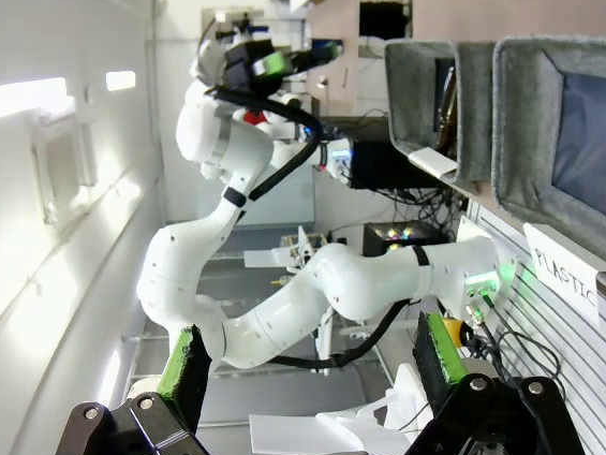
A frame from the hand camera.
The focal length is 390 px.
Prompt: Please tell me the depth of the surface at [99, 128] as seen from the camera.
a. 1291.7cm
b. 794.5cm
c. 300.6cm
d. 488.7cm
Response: c

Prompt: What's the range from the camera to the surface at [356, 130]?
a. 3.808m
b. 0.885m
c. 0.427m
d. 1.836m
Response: d

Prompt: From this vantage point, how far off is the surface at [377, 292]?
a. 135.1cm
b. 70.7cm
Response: b

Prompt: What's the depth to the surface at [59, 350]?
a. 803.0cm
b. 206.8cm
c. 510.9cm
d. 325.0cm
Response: b

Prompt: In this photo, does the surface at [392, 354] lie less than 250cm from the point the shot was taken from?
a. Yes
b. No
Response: b

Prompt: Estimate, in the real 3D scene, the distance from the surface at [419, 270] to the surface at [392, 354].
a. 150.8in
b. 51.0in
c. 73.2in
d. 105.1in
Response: d

